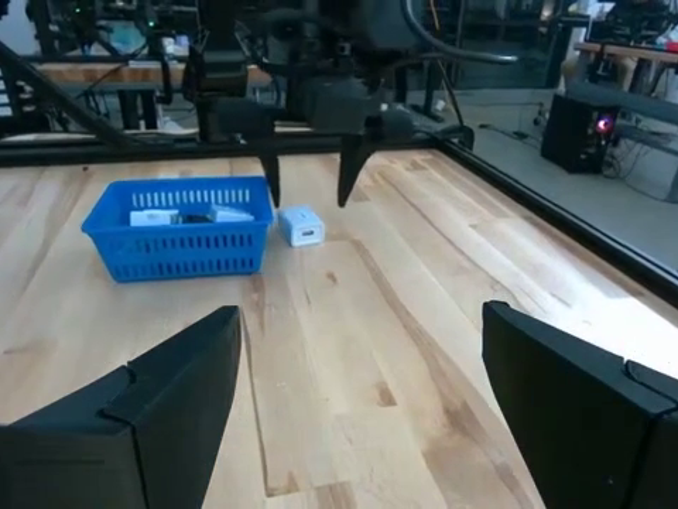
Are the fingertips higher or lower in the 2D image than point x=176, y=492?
The fingertips are higher in the 2D image.
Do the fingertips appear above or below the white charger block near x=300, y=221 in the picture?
In the picture, the fingertips are below the white charger block near x=300, y=221.
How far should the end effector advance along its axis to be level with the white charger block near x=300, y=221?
Looks like 13.8 inches.
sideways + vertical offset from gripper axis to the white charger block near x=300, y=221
The gripper should go 1.6 inches left and 3.2 inches down.
